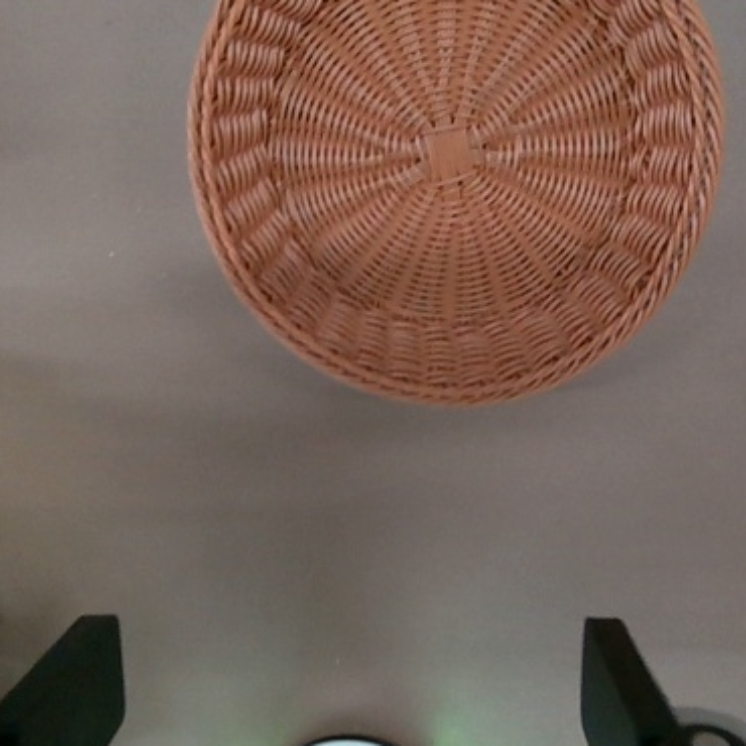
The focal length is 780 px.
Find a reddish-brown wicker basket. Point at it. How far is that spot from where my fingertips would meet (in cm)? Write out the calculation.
Where the fingertips would meet: at (358, 628), depth ≈ 16.3 cm
Reddish-brown wicker basket: at (454, 144), depth ≈ 46.5 cm
Forward = object depth - fingertip depth = 46.5 - 16.3 = 30.2 cm
Right of the fingertips ≈ 3.5 cm
Down from the fingertips ≈ -19.1 cm
Total distance = √(forward² + right² + down²) = √(30.2² + 3.5² + (-19.1)²) = 35.9 cm
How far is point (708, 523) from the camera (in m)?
0.567
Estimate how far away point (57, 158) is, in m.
0.491
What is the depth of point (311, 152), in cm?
47.0
